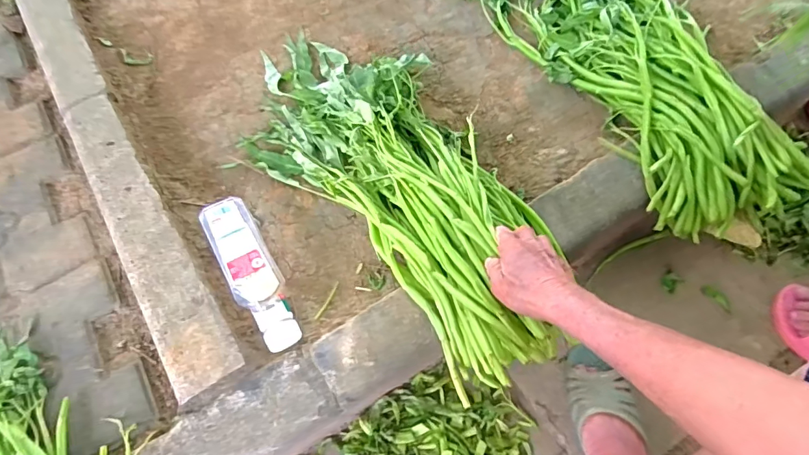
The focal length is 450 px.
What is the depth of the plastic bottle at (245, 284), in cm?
55.5
